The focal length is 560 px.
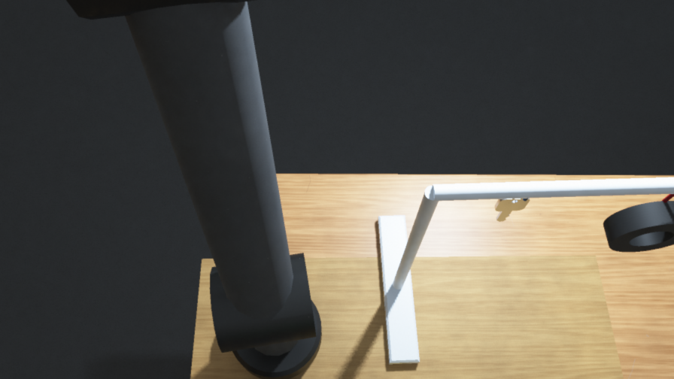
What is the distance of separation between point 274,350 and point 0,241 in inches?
40.50

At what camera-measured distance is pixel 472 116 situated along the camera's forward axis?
1431mm

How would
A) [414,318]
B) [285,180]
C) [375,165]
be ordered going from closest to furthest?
1. [414,318]
2. [285,180]
3. [375,165]

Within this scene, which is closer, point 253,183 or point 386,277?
point 253,183

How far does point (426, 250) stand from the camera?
0.628 m

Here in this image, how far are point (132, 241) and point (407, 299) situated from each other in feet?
2.845

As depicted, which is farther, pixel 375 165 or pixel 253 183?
pixel 375 165

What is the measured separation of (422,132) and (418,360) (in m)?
0.909

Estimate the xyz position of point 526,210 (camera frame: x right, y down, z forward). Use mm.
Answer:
(219, 24, 651)

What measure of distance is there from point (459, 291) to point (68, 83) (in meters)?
1.248

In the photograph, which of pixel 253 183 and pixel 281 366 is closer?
pixel 253 183

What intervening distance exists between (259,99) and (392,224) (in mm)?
362

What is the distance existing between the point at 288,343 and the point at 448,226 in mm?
235

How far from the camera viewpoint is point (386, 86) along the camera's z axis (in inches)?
57.76

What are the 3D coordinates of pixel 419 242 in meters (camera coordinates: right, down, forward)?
(0.069, 0.044, 0.469)

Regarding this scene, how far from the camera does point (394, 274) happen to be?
60.2cm

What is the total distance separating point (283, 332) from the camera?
0.437 meters

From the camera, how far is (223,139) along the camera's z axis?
0.282 m

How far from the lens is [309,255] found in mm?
623

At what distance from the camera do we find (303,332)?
1.449 feet

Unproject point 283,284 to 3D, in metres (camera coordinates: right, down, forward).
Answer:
(-0.039, 0.070, 0.413)

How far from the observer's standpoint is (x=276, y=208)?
0.354 meters

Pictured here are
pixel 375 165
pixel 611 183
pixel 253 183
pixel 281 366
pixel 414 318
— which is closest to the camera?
pixel 253 183
